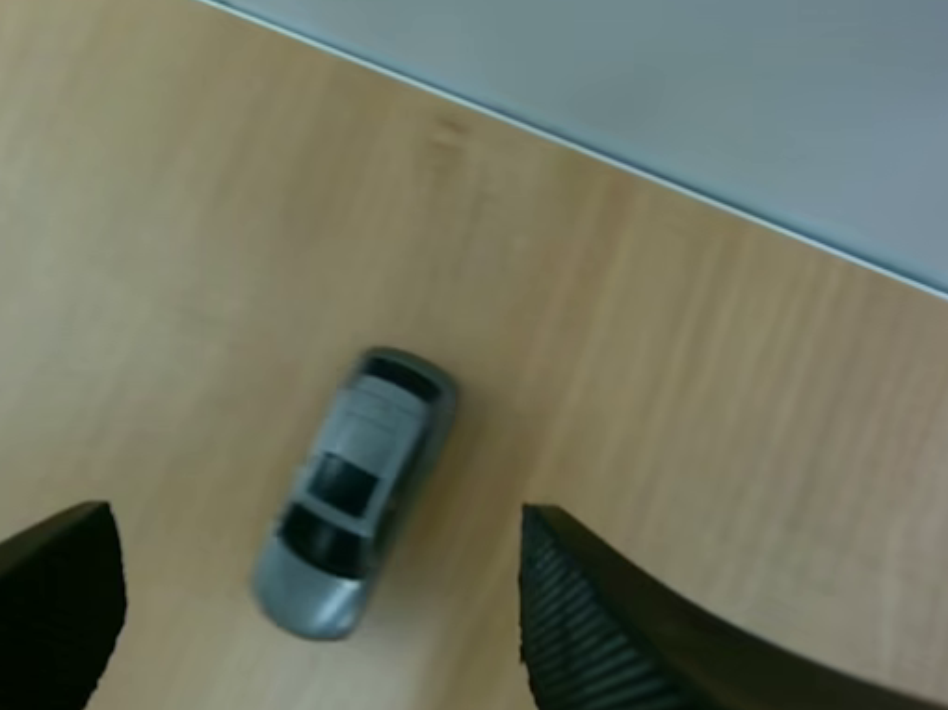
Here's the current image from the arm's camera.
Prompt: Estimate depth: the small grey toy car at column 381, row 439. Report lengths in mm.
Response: The camera is 152 mm from the small grey toy car at column 381, row 439.

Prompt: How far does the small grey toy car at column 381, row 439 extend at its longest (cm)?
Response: About 6.6 cm.

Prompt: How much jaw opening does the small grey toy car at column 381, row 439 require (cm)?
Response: Around 2.5 cm across.

